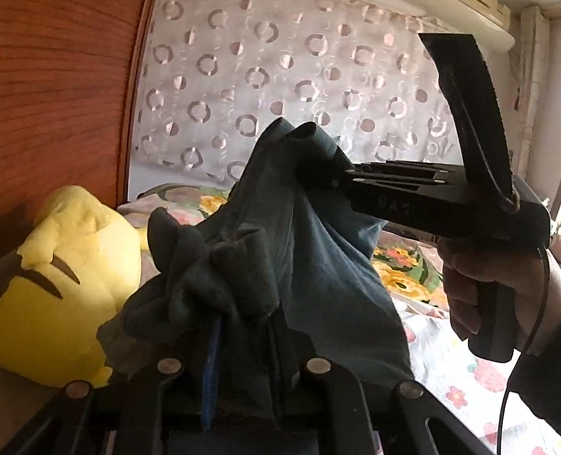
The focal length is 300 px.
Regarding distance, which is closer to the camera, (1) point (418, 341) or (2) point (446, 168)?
(2) point (446, 168)

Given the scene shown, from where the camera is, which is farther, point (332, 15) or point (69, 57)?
point (332, 15)

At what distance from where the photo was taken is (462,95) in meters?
0.124

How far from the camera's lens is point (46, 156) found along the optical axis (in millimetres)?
536

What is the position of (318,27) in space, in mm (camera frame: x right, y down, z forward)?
(276, -1256, 1603)

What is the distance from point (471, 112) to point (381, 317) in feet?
0.414

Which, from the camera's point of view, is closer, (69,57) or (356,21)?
(69,57)

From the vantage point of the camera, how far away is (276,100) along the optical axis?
1.803 metres

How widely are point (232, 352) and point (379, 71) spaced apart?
6.733 feet

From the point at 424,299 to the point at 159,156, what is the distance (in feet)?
5.868

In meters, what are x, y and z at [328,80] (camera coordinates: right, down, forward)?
(0.328, -0.931, 1.759)

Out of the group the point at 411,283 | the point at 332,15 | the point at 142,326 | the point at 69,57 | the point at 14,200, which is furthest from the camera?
the point at 332,15

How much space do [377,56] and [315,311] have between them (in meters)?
2.014

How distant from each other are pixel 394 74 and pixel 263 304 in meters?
2.074

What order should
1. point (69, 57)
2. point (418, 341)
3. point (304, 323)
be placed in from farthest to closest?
point (69, 57) > point (418, 341) > point (304, 323)

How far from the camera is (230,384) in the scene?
11.1 cm

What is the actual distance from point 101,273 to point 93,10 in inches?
26.26

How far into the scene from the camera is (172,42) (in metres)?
1.590

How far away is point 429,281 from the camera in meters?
1.126

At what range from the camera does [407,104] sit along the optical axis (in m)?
1.804

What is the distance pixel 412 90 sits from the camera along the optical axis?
176.3 cm

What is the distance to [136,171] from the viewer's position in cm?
193.6

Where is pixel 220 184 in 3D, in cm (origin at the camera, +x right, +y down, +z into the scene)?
(-40.7, -29.4, 201.8)
